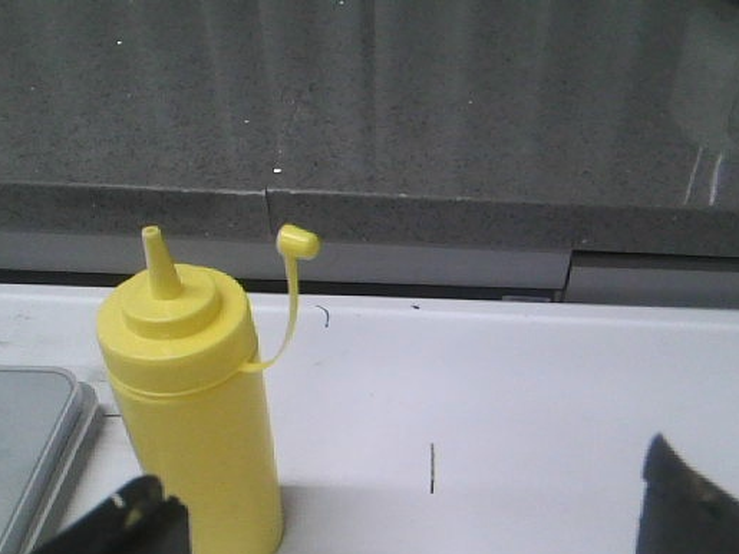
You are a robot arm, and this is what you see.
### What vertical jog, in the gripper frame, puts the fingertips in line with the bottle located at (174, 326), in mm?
23 millimeters down.

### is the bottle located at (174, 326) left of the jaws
Yes.

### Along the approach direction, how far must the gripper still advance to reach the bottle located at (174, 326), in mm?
155 millimeters.

